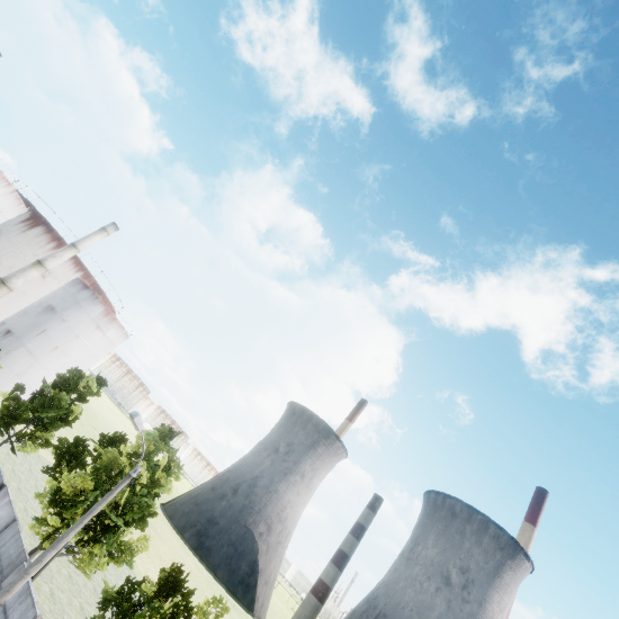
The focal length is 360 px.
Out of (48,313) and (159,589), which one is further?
(48,313)

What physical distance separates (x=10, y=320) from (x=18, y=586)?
52.1 metres

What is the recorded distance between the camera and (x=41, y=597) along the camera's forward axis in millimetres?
23032

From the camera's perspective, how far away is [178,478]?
2151cm

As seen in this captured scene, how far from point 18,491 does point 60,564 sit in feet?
26.2

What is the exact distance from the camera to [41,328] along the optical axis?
52.8 metres

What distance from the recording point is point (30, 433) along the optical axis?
26443mm

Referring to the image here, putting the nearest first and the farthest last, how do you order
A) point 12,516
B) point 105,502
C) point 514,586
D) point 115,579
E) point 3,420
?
point 105,502 → point 12,516 → point 3,420 → point 115,579 → point 514,586

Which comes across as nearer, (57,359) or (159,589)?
(159,589)

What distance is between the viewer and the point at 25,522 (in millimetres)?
28527

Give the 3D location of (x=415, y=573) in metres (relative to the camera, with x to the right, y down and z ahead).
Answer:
(21.31, 52.57, 74.48)

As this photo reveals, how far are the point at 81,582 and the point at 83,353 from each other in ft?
116

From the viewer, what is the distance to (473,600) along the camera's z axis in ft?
229

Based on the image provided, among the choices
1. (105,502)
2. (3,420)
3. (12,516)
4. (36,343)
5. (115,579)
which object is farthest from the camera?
(36,343)

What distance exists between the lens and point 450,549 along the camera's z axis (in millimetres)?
75217

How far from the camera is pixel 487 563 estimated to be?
73.2 metres

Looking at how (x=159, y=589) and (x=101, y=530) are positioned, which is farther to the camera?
(x=101, y=530)

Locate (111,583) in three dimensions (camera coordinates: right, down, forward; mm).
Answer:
(-17612, 24312, 33468)

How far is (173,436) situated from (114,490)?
20.4ft

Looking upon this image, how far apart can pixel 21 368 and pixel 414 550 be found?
265ft

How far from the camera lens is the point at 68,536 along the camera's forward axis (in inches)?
576

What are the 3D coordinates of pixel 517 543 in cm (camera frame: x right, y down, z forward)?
(4210, 4706, 7490)

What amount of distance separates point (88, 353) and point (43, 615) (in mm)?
41321
